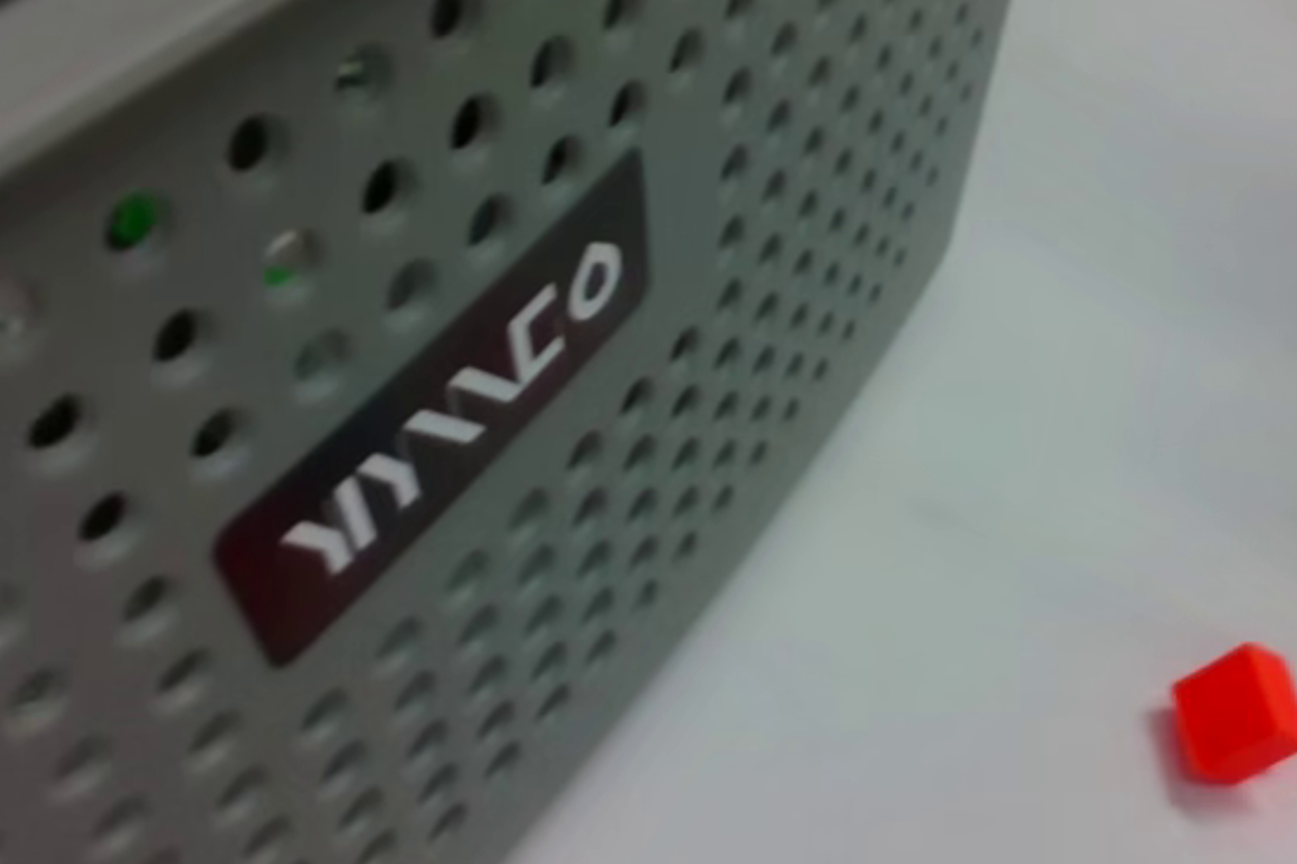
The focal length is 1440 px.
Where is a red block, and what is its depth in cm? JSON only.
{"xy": [1241, 713], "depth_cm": 22.1}
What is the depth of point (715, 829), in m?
0.221
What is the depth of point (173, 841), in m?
0.131
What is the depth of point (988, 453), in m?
0.271
